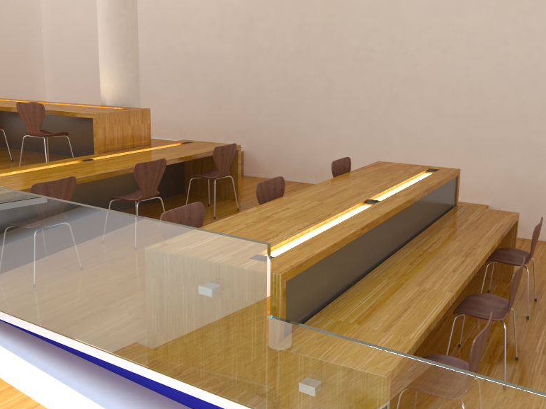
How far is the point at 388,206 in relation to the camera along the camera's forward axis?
4.01 metres

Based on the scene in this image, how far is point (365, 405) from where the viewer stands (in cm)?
247

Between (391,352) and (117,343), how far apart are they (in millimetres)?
1549

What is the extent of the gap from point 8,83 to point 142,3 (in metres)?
2.41

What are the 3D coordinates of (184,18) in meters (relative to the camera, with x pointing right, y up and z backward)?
(-1.17, 2.47, -8.27)

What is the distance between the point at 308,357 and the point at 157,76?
6784mm

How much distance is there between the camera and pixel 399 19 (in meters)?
6.84

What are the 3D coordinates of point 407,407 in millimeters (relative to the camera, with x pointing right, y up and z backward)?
(504, -761, -2361)

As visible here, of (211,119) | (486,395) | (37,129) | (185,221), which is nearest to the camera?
(486,395)

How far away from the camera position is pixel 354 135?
7.38 metres

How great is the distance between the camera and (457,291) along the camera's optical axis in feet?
11.3

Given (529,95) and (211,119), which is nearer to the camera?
(529,95)

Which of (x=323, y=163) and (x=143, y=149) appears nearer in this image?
(x=143, y=149)

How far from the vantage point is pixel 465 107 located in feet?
21.9

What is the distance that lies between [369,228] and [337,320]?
0.77 m

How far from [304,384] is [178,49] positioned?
6609mm

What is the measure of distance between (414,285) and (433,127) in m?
3.76

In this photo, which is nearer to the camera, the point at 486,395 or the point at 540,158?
the point at 486,395

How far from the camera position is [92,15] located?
29.8 feet

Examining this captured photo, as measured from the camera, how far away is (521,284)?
5253 millimetres

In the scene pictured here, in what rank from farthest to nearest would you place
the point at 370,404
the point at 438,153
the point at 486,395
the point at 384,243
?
the point at 438,153, the point at 384,243, the point at 370,404, the point at 486,395

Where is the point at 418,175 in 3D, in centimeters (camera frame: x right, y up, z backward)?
(121, 24, -517)

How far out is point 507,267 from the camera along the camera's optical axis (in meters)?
5.29
